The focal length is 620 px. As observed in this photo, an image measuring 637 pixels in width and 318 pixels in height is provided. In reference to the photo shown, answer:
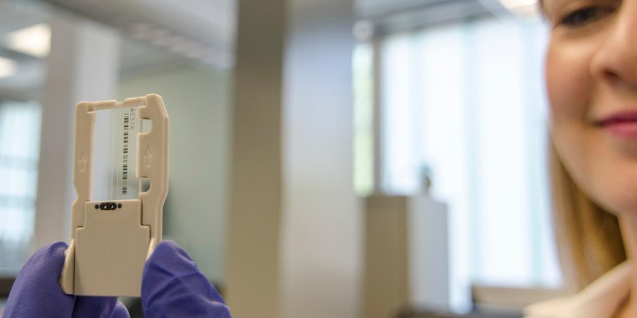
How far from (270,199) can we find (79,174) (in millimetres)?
1632

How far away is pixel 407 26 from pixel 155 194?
499 centimetres

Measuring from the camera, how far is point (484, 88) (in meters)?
4.87

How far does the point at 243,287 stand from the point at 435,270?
142 centimetres

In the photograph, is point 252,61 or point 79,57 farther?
point 79,57

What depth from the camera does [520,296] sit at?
227cm

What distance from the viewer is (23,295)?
566 millimetres

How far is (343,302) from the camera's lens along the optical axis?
8.43ft

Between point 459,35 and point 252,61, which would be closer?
point 252,61

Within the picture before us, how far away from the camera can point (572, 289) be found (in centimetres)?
116

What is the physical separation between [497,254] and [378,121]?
1457 mm

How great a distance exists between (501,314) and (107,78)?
2.18 meters

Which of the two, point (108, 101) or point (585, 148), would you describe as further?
point (585, 148)

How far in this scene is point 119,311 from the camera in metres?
0.62

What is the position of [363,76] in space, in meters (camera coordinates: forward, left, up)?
(5.51, -0.40, 0.73)

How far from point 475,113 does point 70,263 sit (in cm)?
457

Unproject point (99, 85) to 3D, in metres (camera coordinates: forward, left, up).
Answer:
(3.00, 1.07, 0.36)

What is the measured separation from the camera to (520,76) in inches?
187

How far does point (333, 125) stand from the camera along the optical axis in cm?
252

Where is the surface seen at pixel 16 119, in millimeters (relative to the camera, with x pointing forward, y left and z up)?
(7373, 3658, 481)

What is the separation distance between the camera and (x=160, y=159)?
0.57 metres

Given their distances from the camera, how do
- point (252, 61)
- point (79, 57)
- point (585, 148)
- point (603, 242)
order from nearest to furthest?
1. point (585, 148)
2. point (603, 242)
3. point (252, 61)
4. point (79, 57)

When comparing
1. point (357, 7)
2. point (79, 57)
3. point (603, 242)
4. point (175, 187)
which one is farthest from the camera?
point (175, 187)
